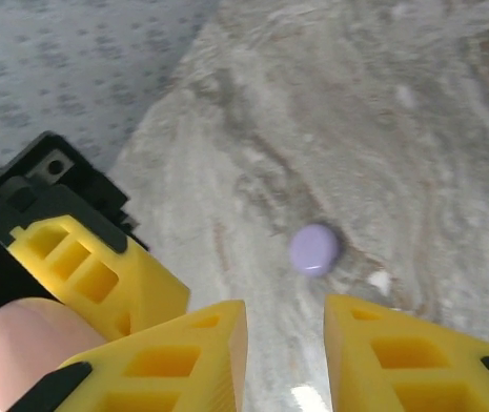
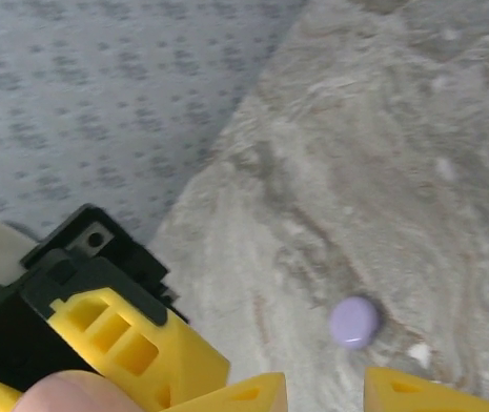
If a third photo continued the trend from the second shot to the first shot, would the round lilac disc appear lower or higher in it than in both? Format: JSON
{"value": "higher"}

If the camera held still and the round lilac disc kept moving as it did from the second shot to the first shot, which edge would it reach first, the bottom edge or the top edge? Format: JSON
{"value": "the top edge"}

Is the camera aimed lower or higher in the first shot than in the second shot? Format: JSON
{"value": "lower"}

